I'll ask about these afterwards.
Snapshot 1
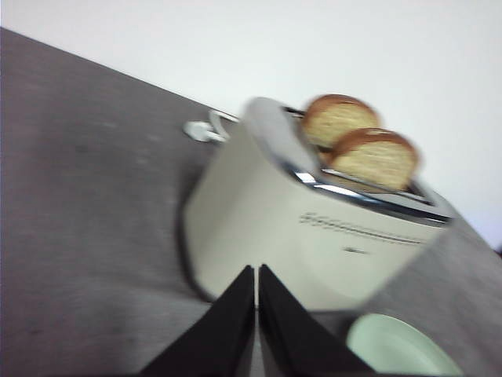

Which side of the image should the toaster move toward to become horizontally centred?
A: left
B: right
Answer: A
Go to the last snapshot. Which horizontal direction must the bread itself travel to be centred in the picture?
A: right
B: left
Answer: B
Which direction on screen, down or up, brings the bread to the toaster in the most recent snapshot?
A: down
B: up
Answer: A
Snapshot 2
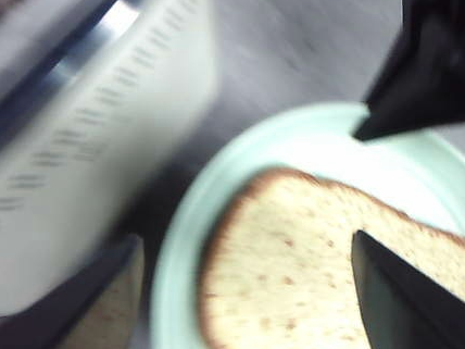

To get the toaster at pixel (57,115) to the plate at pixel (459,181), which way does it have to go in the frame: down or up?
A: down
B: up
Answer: A
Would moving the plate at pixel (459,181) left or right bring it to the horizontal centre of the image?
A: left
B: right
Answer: A
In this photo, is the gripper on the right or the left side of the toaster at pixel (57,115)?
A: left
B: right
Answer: B
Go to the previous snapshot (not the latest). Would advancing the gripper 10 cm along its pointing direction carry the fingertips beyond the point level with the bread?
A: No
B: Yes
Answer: A
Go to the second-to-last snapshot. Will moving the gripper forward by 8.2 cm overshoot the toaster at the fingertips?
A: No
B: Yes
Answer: A
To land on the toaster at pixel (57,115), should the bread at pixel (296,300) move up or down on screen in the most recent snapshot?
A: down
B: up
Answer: B
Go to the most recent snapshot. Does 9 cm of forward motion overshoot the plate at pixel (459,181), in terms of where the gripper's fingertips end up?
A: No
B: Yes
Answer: A
